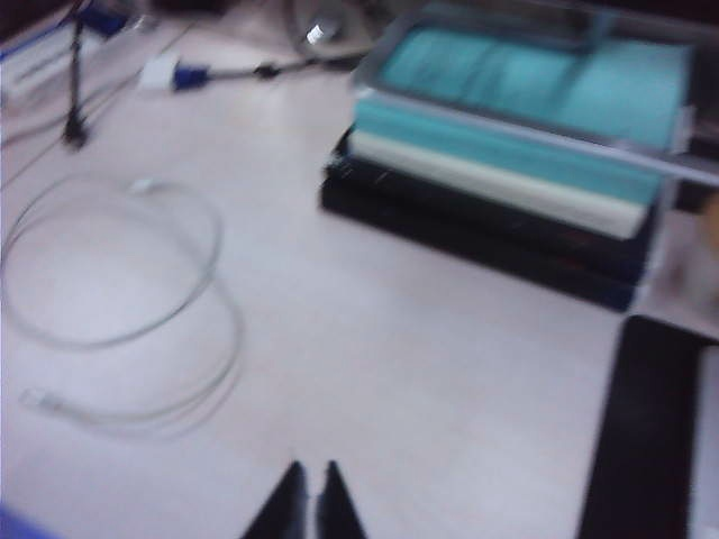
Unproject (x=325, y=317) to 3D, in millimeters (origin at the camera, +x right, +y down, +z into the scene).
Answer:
(-35, 42, 436)

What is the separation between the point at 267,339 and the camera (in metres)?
0.42

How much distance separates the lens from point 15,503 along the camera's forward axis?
352mm

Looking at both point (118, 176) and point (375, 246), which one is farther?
point (118, 176)

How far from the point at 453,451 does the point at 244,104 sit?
0.46 metres

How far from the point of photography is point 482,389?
0.39 meters

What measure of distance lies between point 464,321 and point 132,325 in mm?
283

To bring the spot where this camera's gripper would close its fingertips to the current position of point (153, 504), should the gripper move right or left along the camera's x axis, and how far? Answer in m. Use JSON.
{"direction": "left", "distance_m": 0.136}

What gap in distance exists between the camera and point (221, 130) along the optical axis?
585 millimetres

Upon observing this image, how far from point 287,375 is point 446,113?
250 mm

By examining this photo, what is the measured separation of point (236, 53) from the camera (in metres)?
0.67

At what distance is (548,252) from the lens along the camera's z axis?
0.43 m

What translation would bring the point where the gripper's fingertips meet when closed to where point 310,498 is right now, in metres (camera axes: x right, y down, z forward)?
(-0.029, 0.120, 0.254)

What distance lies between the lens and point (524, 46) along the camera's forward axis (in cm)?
47.5

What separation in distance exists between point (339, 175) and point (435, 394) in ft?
0.71

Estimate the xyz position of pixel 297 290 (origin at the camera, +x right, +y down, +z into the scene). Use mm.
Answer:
(-61, 20, 454)

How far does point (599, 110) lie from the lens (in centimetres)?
42.1

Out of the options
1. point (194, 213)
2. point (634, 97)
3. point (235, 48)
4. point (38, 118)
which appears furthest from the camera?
point (235, 48)

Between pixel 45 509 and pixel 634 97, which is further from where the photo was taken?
pixel 634 97

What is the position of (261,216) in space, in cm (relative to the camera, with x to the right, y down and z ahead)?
(-10.4, -5.1, 50.7)

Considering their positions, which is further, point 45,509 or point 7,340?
point 7,340

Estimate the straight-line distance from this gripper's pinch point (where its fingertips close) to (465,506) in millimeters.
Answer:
287

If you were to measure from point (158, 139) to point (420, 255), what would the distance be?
13.05 inches

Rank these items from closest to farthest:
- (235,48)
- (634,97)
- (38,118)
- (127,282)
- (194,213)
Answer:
(634,97) < (127,282) < (194,213) < (38,118) < (235,48)

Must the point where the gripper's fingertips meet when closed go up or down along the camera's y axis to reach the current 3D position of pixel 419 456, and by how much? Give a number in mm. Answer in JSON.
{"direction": "down", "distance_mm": 97}

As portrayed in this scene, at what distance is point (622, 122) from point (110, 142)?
20.53 inches

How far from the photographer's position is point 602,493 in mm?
343
